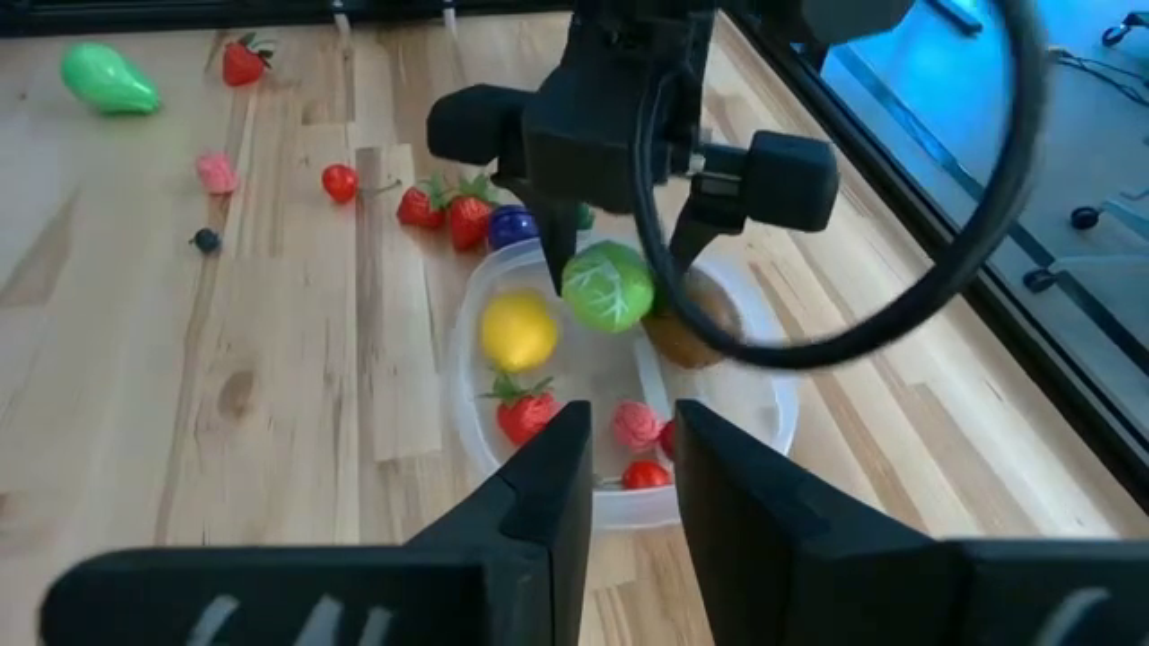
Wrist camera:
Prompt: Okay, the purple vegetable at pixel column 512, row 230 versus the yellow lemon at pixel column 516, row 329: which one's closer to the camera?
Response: the yellow lemon

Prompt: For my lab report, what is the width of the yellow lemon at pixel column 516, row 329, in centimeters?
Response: 4.2cm

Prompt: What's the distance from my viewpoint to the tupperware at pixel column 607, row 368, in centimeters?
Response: 35.4cm

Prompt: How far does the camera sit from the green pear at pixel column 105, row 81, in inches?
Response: 17.7in

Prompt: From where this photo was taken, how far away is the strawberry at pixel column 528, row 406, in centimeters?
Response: 31.3cm

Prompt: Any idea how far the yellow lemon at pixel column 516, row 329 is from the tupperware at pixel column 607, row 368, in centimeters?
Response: 6.5cm

